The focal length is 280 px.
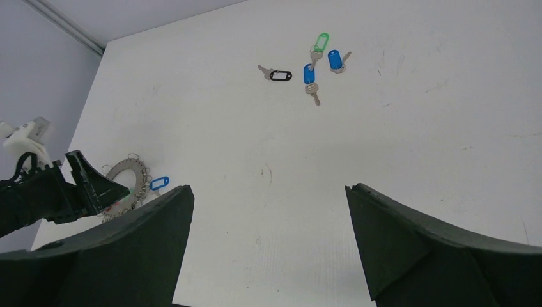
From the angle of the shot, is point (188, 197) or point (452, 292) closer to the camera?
point (452, 292)

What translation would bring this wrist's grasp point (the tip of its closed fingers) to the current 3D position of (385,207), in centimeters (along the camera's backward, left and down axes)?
(4.7, -4.4, 0.1)

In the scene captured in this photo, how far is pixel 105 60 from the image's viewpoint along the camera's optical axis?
84.7cm

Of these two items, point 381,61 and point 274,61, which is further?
point 274,61

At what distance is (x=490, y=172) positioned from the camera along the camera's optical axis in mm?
380

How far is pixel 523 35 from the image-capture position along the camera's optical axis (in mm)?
430

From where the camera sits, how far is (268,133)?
1.753ft

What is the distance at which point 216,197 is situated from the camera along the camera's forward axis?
524 millimetres

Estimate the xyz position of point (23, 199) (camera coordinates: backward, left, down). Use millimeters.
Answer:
(-355, 322, 56)

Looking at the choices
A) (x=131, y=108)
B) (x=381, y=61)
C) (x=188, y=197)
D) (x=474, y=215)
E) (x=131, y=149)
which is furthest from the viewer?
(x=131, y=108)

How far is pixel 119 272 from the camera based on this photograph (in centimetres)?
7.9

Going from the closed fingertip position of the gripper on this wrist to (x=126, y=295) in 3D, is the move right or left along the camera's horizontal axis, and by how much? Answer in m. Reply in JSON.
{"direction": "left", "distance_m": 0.042}

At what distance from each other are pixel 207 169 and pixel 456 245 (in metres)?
0.521

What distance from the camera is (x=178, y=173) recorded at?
1.902 ft

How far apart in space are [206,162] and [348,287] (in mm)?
344

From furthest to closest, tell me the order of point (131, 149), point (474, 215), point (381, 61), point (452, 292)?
point (131, 149), point (381, 61), point (474, 215), point (452, 292)

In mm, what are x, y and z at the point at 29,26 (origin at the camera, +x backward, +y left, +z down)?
(-739, 652, -349)

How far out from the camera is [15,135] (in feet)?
1.226

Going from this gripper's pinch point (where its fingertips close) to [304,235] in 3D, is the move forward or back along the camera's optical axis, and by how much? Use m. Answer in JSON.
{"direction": "forward", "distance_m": 0.291}

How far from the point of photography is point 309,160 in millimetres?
482

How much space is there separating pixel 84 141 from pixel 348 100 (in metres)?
0.692

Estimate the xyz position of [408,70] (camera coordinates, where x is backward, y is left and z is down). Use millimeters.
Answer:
(-477, -238, -149)

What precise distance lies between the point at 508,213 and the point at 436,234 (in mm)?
388

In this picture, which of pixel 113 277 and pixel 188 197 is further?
pixel 188 197

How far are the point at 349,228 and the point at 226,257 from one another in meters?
0.213

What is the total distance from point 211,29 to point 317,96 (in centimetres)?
37.5

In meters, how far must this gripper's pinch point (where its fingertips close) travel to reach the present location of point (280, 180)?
0.341
